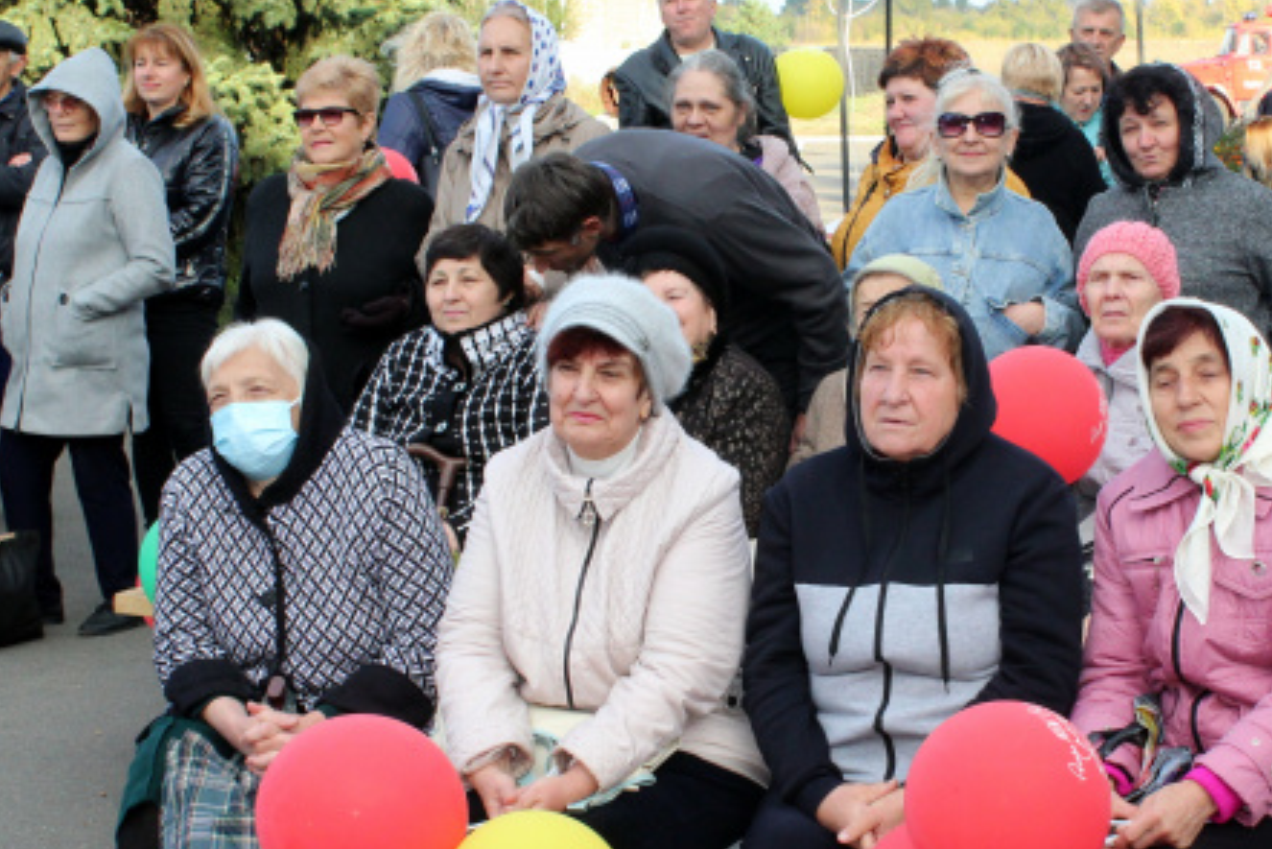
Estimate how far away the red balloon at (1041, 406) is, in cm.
472.7
